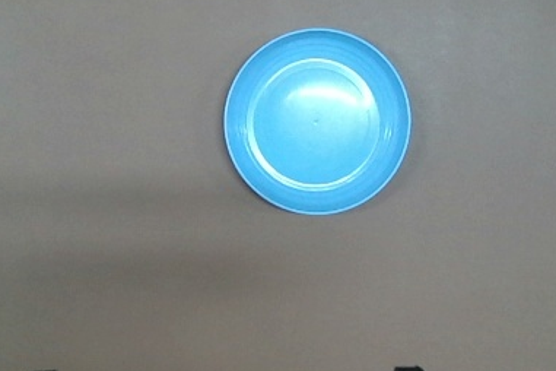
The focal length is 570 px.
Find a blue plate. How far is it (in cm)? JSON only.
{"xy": [315, 110], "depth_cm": 61.5}
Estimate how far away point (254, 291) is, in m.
0.64
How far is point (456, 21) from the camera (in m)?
0.61
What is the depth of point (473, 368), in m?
0.64
